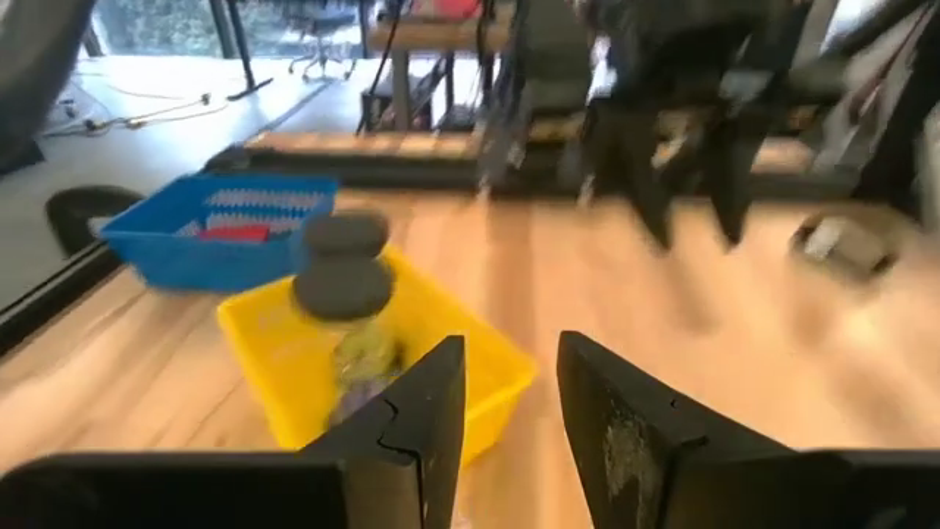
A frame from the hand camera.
Width-wise, the black round cap near [341, 287] comes in at 43 mm.
The real-world distance between the blue tray near [181, 262] and the yellow tray near [279, 343] is approximately 134 mm.
From where the picture was taken, the blue tray near [181, 262] is about 359 mm away.
